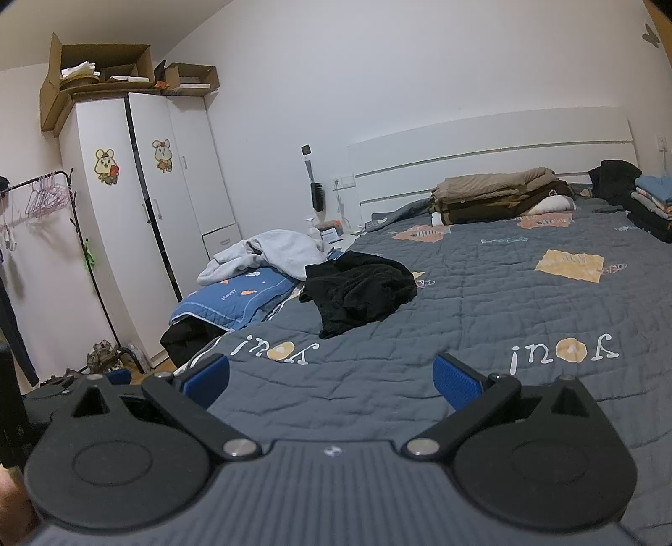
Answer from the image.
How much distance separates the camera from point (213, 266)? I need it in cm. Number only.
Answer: 115.6
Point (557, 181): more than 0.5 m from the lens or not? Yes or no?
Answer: Yes
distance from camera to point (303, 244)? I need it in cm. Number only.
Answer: 121.3
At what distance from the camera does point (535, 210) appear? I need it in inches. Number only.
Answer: 43.7
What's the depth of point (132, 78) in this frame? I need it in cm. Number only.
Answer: 144.0
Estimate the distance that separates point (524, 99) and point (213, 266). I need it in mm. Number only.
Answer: 1724
